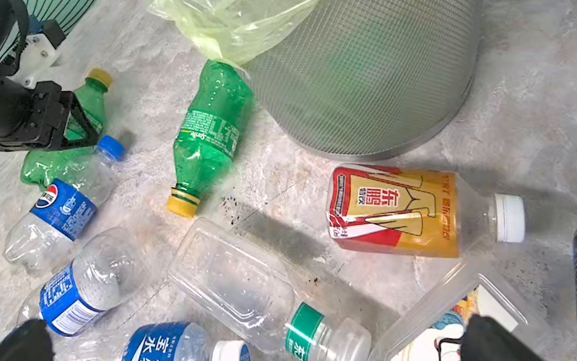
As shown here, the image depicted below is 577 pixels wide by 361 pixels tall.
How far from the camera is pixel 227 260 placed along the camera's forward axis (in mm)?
343

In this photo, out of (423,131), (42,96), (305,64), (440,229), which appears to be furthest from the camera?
(42,96)

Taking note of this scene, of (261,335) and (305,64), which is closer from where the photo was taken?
(305,64)

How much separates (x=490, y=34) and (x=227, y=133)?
0.27 meters

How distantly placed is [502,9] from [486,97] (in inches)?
3.93

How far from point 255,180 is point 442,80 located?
199 mm

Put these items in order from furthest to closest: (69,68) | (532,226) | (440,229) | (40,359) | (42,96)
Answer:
(69,68) > (42,96) > (532,226) > (440,229) > (40,359)

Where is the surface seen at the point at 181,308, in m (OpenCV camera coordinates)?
(-0.101, 0.108, 0.405)

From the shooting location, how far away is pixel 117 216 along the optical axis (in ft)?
1.55

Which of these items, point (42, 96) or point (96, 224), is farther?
point (96, 224)

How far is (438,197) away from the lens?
0.31 metres

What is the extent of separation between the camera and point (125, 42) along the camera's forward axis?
1.963 feet

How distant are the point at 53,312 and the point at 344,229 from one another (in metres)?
0.27

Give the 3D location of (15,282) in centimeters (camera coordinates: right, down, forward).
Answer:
(-32.1, 10.9, 48.6)

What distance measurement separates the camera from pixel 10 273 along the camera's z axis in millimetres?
493

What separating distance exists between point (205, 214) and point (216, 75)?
0.14 metres

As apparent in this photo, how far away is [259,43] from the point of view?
237mm

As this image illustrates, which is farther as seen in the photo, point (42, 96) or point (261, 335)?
point (42, 96)

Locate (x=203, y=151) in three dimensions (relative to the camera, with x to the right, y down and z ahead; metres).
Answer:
(-0.084, -0.029, 0.408)

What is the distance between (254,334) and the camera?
0.32 m

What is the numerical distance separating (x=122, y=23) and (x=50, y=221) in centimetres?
34.0

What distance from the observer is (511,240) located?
0.31 meters

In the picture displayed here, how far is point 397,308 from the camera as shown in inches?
13.59
